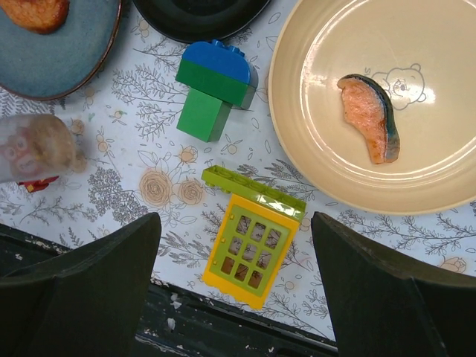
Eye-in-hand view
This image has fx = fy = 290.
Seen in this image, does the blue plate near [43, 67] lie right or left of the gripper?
left

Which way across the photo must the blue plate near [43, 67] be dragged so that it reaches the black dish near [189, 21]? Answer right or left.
right

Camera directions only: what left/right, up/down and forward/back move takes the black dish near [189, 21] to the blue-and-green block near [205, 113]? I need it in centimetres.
1.6 centimetres right; 8.4 centimetres down; 0.7 centimetres back

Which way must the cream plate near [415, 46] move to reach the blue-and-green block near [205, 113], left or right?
left

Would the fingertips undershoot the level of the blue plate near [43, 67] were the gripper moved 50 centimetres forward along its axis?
no

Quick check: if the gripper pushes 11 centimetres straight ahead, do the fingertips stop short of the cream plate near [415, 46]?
yes

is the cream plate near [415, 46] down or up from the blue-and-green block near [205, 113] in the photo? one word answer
up

